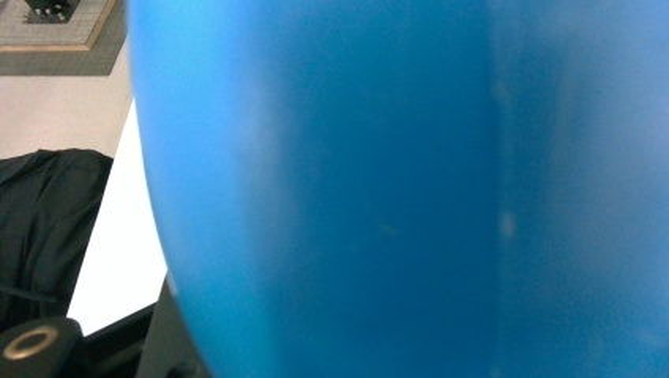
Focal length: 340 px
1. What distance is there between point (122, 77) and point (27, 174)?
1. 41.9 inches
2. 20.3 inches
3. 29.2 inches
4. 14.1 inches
1
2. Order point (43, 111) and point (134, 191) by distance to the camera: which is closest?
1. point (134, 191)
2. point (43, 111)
1
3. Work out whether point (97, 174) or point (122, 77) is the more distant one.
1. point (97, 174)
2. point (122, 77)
2
